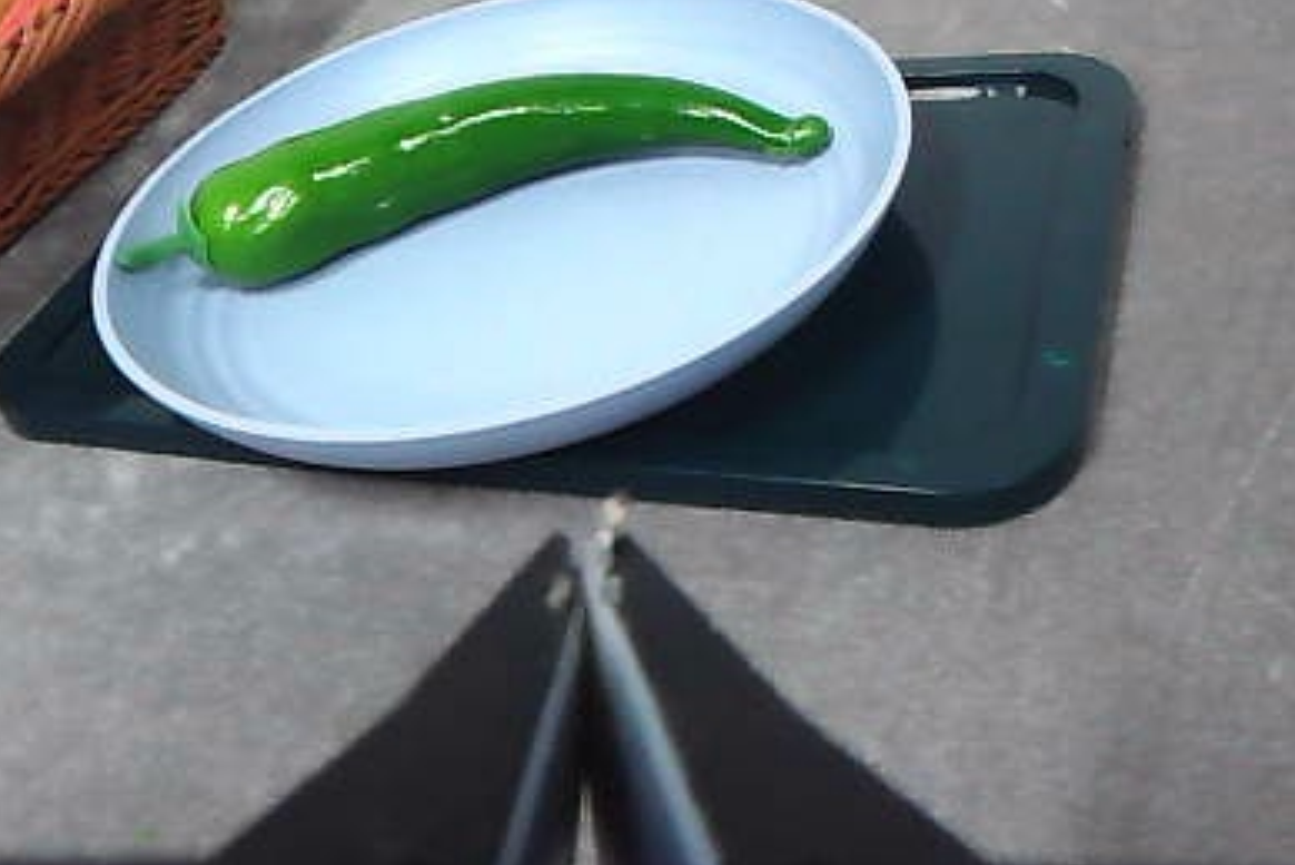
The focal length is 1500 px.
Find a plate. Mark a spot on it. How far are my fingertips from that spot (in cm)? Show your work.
Where the fingertips would meet: pixel (599, 644), depth ≈ 12.3 cm
Plate: pixel (542, 318), depth ≈ 35.0 cm
Ahead = object depth - fingertip depth = 35.0 - 12.3 = 22.7 cm
Right of the fingertips ≈ -1.1 cm
Down from the fingertips ≈ -2.1 cm
Distance = √(ahead² + right² + down²) = √(22.7² + (-1.1)² + (-2.1)²) = 22.8 cm
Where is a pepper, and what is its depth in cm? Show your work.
Pixel: (318, 195)
Edge pixels: (178, 229), (744, 97)
Span in pixels = √((744 - 178)² + (229 - 97)²) = 581 px
Real span ≈ 14.4 cm
Distance from the camera = focal length × real span / span in pixels = 1500 × 14.4 / 581 = 37.2 cm
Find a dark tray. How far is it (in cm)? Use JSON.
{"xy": [929, 395], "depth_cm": 30.4}
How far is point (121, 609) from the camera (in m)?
0.31
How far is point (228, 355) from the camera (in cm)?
35.9
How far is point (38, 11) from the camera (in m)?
0.42
